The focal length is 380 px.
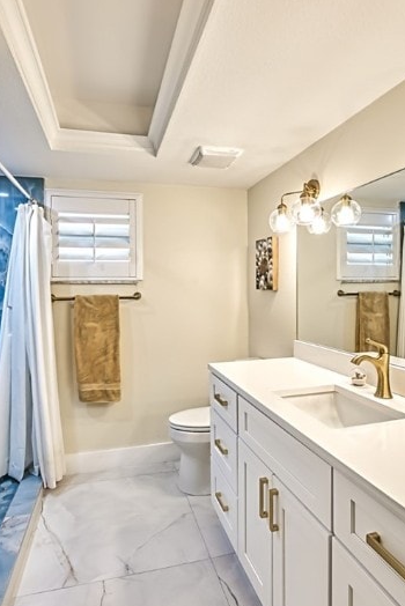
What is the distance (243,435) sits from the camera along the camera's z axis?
5.13ft

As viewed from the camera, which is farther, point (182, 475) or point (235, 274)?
point (235, 274)

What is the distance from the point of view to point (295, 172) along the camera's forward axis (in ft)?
7.38

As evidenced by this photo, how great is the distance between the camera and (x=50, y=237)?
96.8 inches

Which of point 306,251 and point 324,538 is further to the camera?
point 306,251

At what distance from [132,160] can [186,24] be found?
1.11 m

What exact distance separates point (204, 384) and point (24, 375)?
1.25m

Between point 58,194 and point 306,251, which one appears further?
point 58,194

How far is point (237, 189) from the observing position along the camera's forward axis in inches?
115

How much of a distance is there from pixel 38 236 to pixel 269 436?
1.85 m

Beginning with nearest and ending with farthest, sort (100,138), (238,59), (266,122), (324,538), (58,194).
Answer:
(324,538)
(238,59)
(266,122)
(100,138)
(58,194)

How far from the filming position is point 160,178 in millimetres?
2655

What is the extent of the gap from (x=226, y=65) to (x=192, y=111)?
1.14 feet

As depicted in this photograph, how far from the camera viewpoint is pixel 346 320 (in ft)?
6.03

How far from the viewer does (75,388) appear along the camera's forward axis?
8.89 ft

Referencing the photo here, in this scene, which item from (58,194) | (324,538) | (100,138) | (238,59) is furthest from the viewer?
(58,194)

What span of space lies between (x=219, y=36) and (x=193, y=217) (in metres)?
1.66

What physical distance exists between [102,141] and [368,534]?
2.12 meters

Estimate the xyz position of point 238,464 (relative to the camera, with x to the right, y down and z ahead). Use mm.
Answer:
(158, 692, 1618)

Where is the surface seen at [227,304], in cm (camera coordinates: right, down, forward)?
(20, 1, 295)

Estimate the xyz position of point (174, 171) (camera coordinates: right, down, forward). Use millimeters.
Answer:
(-183, -858, 2505)

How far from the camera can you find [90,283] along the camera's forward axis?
2.69 meters

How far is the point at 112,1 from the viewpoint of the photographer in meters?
1.42
